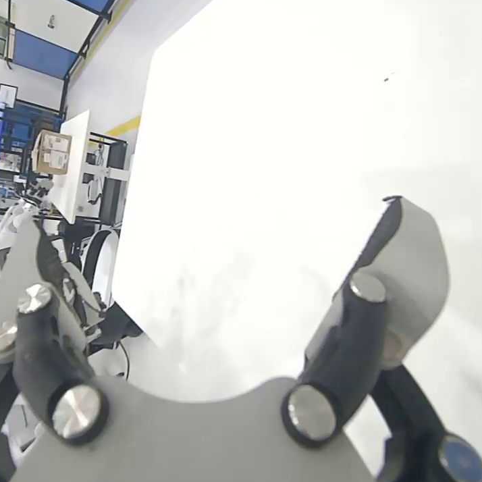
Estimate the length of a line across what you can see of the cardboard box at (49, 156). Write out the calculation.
Real size ~ 24.8 cm
Edge pixels: (47, 174), (53, 131)
Size in pixels = sqrt((53 - 47)**2 + (174 - 131)**2) = 43 px
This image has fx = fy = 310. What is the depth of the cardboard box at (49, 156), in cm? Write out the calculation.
Depth = focal length * real size / size in pixels = 310 * 24.8 / 43 = 178.8 cm
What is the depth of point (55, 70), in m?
4.665
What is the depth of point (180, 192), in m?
0.506
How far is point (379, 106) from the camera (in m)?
0.255
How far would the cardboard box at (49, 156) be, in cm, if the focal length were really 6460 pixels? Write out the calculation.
Depth = focal length * real size / size in pixels = 6460 * 24.8 / 43 = 3725.8 cm
